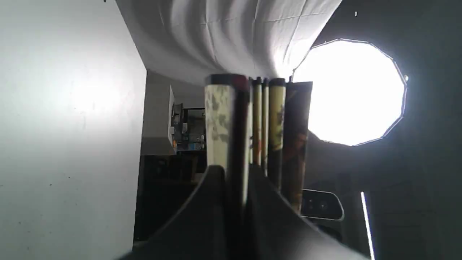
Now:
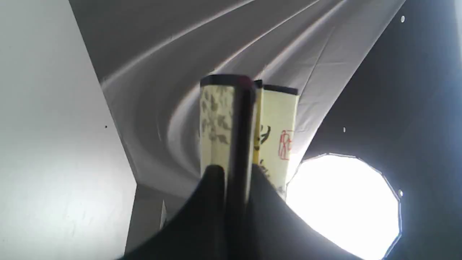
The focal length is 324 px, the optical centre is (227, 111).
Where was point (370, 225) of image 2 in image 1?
[373, 108]
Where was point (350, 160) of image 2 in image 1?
[361, 46]
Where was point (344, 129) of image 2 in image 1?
[356, 13]
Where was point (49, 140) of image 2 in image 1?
[31, 9]
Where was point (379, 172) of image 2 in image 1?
[390, 58]
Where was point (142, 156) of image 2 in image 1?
[145, 41]
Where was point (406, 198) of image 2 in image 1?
[412, 83]
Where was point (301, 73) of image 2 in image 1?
out of view
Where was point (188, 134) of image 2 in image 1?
[194, 17]
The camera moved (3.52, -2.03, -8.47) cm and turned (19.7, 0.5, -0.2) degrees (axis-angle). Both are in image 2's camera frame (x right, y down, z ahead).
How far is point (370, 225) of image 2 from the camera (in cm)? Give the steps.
In image 1: (373, 108)
Lens distortion: small
Corrected for the turn = (373, 108) rotated by (-19.7, -0.5, 0.2) degrees = (378, 224)
Shift in x = 378 - 370 = 8 px, too small to triangulate
Estimated depth: about 287.6 cm
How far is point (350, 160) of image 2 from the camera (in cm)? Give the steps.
In image 1: (361, 46)
Lens distortion: small
Corrected for the turn = (361, 46) rotated by (-19.7, -0.5, 0.2) degrees = (357, 159)
Shift in x = 357 - 350 = 7 px, too small to triangulate
Estimated depth: about 314.6 cm
